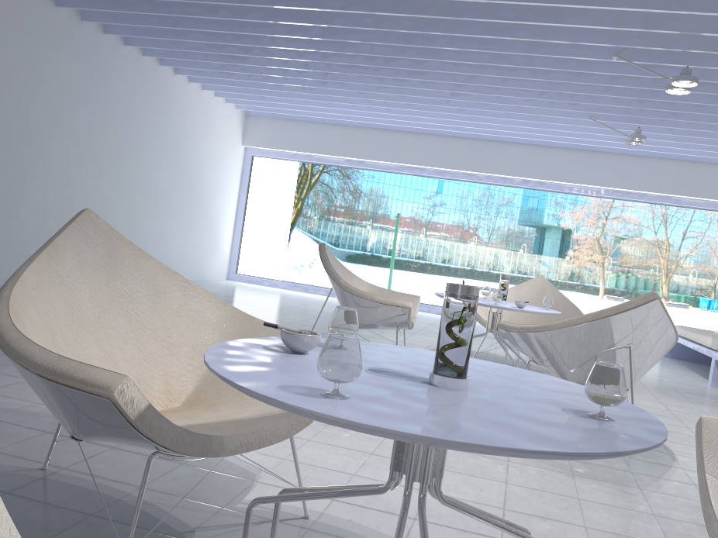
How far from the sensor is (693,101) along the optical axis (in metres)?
6.08

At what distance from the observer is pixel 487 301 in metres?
4.52

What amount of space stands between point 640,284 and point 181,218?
6827mm

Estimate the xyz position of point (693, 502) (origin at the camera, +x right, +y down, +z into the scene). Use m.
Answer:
(1.25, 0.87, 2.56)

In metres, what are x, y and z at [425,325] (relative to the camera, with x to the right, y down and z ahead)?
(0.75, 0.64, 7.80)

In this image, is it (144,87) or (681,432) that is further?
(144,87)

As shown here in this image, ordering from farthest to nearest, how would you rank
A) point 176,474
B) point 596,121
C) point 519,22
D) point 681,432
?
point 596,121 → point 519,22 → point 681,432 → point 176,474

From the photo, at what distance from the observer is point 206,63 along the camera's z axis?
297 inches

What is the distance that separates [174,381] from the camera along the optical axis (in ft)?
6.32

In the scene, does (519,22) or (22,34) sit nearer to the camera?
(519,22)

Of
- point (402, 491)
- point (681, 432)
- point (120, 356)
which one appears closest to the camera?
point (120, 356)

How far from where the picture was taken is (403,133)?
9.55m

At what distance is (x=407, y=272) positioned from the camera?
37.2 feet

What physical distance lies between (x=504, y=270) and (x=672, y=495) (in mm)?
8471

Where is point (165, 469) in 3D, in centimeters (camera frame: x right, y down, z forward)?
(-59, 61, 211)

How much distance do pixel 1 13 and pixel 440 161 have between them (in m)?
5.64

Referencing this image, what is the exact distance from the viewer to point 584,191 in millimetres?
9117

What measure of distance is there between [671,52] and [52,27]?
201 inches

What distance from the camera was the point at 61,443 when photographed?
2.20 m

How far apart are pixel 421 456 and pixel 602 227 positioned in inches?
398

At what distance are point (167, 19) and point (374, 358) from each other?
5538mm

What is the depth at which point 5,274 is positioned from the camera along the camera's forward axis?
5.88 meters
